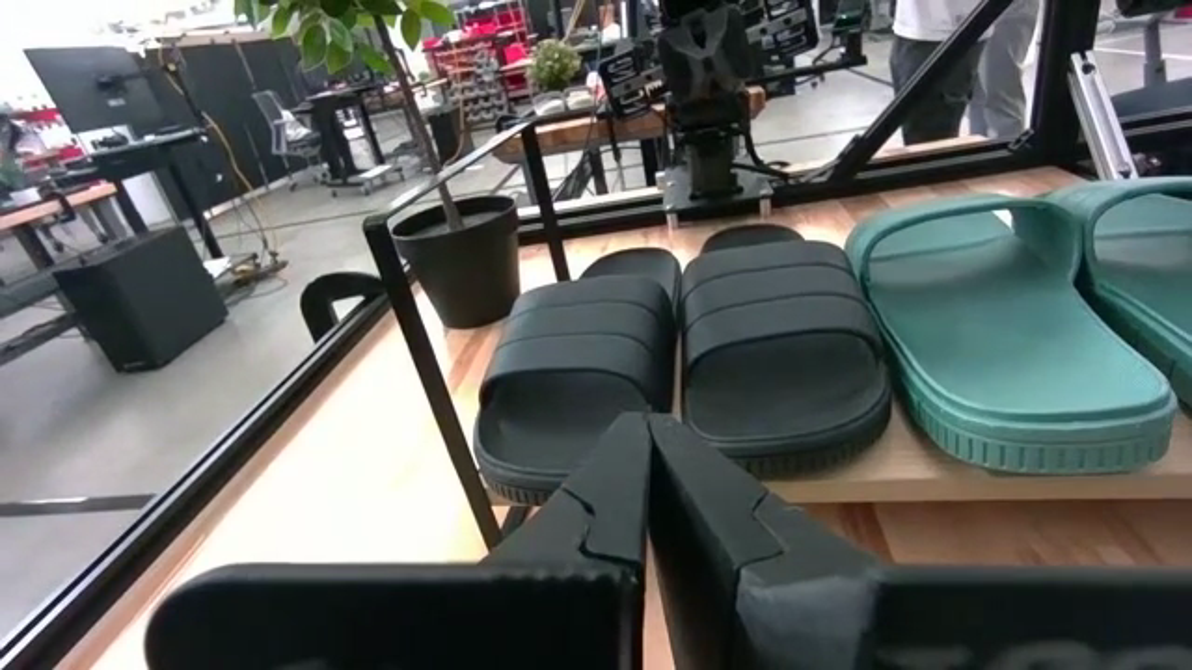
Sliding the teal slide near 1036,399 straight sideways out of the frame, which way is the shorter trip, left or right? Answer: right
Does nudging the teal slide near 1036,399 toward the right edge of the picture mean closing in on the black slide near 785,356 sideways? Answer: no
